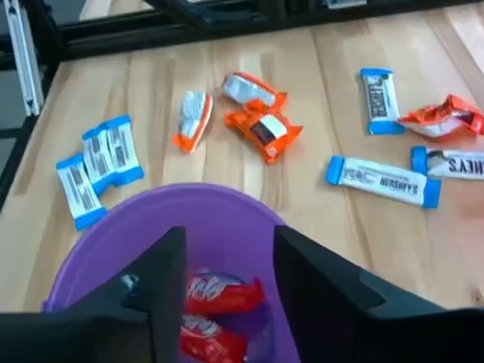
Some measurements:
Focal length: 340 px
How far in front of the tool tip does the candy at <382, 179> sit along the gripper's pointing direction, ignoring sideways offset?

Looks like 19.7 centimeters.

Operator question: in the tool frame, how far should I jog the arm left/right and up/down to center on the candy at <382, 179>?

The gripper should go 15.0 centimeters right and 4.7 centimeters down.

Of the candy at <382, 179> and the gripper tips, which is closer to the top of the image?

The candy at <382, 179> is closer to the top edge than the gripper tips.

